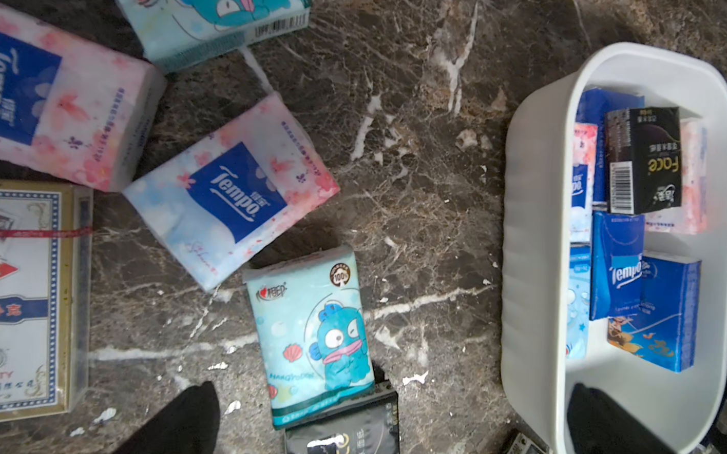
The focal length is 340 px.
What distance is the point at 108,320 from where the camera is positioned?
0.177 meters

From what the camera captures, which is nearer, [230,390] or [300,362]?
[300,362]

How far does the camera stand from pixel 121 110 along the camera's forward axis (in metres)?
0.144

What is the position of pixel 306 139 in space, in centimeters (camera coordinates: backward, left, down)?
(-16.6, 2.6, -3.9)

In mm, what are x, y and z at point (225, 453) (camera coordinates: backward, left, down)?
(-198, 71, 112)

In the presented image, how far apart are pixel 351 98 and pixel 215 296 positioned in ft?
0.404

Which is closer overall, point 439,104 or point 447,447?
point 439,104

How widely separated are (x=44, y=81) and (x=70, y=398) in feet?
0.389

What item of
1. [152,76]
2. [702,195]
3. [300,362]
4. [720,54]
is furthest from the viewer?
[720,54]

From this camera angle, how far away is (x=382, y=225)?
0.211 metres

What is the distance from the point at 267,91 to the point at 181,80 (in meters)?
0.039

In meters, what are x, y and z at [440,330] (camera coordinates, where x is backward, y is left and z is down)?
(-0.229, -0.052, 0.064)

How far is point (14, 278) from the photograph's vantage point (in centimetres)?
15.0

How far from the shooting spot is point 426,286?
0.223 m

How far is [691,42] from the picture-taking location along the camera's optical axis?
0.279 m

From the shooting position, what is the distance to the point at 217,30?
150 mm

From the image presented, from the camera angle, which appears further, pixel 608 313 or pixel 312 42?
pixel 608 313

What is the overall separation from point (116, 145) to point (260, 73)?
7.3 cm

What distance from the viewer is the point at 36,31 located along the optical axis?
13.4 cm

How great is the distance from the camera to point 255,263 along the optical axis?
0.192m

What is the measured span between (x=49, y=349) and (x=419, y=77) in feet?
0.702

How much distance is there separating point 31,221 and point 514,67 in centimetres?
26.6

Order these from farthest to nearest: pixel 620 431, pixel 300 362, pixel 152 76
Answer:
1. pixel 300 362
2. pixel 152 76
3. pixel 620 431
